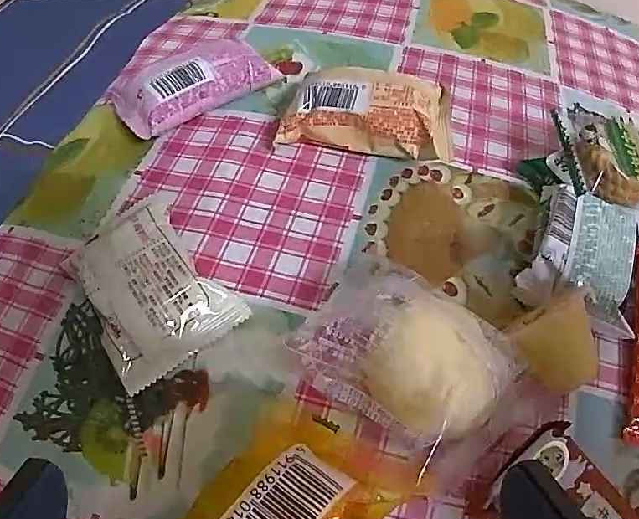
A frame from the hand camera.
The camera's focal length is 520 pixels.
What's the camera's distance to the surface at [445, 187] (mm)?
289 mm.

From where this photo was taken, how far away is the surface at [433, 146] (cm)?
26.6 cm.

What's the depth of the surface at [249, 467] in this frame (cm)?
15.4 cm.

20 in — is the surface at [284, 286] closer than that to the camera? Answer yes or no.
Yes.

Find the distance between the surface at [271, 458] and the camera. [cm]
15.5 cm.

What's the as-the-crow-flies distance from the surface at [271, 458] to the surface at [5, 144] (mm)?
299 mm.

